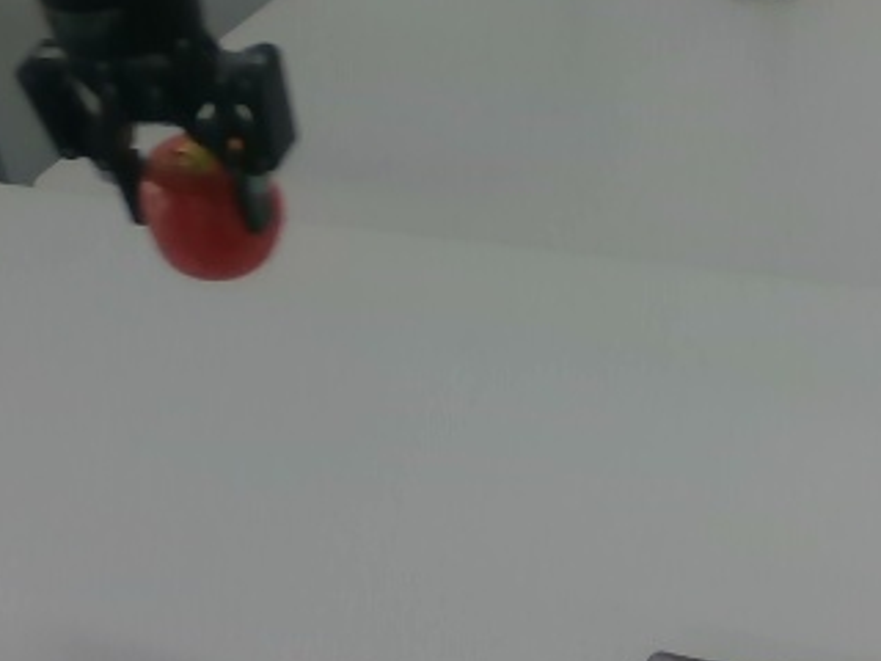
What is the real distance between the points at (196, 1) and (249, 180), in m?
0.098
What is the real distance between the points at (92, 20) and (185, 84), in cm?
6.1
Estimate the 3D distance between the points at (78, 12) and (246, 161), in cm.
11.5
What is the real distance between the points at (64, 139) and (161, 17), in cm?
11.9
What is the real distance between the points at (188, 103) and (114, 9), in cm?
6.9
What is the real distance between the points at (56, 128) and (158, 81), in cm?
8.3
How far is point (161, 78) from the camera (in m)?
0.820
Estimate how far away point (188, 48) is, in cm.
80.7
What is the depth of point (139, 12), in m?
0.779
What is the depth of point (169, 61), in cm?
81.5
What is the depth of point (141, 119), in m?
0.848
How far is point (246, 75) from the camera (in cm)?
80.2
